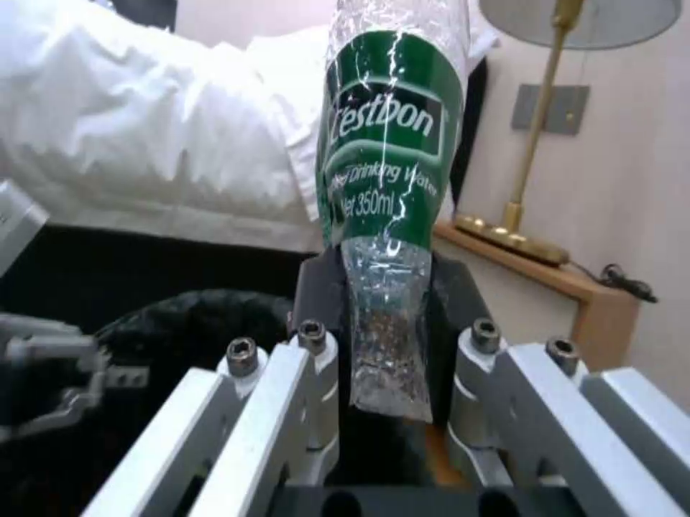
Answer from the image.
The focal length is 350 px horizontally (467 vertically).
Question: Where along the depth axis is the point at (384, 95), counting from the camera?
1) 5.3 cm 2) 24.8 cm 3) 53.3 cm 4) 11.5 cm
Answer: 4

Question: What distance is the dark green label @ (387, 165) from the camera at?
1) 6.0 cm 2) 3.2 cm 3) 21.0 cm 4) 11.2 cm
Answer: 4

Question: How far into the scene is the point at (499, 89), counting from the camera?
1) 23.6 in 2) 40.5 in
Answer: 2

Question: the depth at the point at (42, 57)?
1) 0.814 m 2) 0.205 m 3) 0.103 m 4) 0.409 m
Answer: 4

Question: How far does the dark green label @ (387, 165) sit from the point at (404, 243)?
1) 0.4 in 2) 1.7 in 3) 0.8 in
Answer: 3

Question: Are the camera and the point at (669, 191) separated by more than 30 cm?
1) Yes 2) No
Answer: 1

